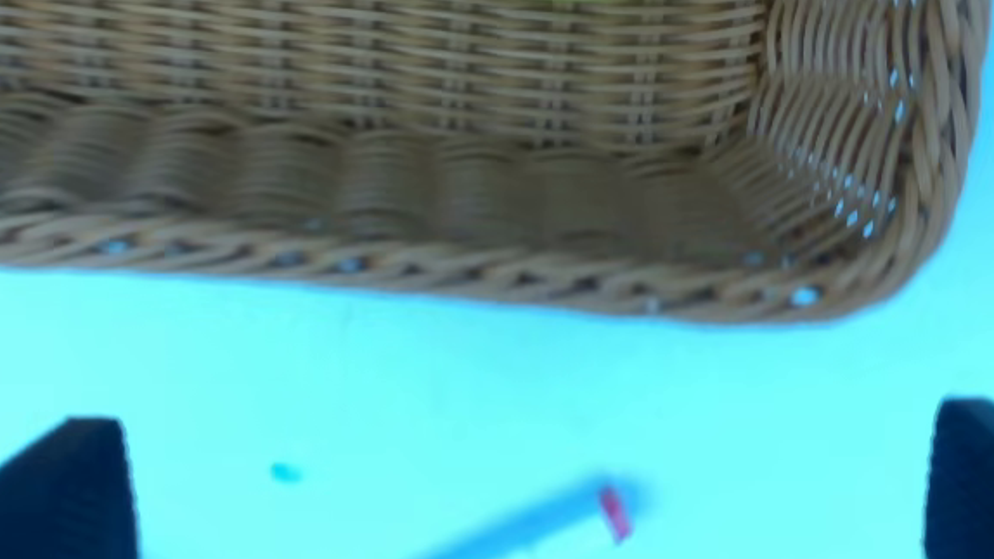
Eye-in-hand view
Along the approach direction, how far is the light orange basket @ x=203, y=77 past the fingertips?
Answer:
About 7.0 inches.
Is the light orange basket leftward or rightward of the gripper?
Answer:
Left, that's it.
